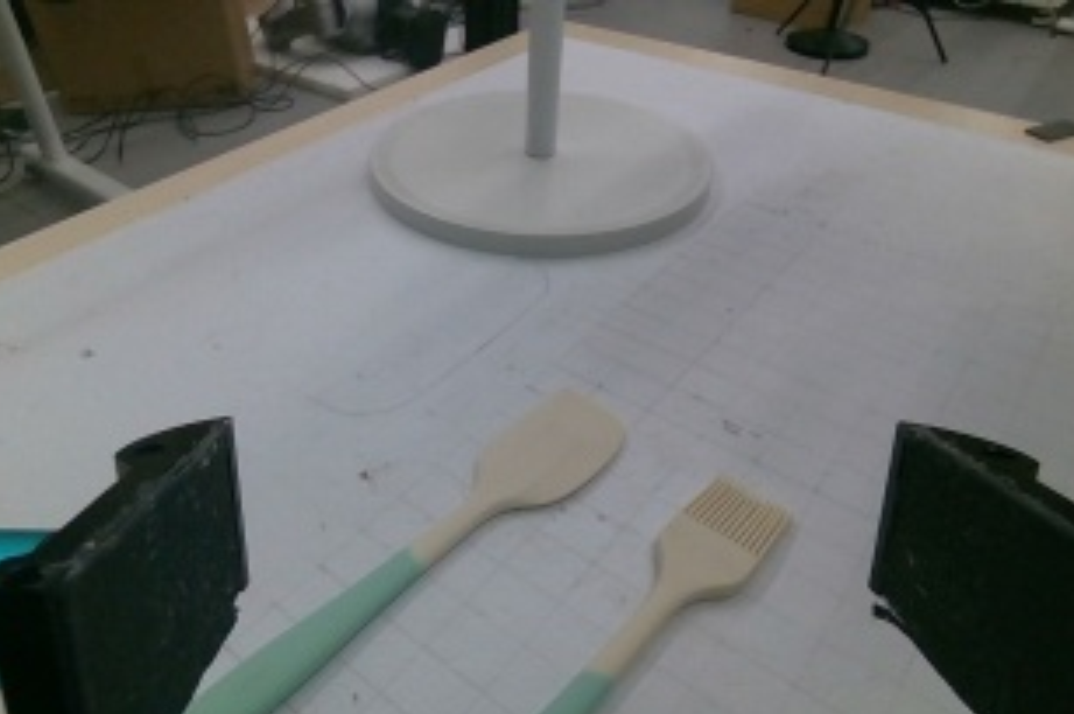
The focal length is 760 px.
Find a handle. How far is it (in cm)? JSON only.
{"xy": [264, 680], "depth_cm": 22.0}
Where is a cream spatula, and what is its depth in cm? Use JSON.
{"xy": [550, 449], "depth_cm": 29.4}
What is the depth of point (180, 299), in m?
0.375
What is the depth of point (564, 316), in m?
0.361
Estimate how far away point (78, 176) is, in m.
1.698
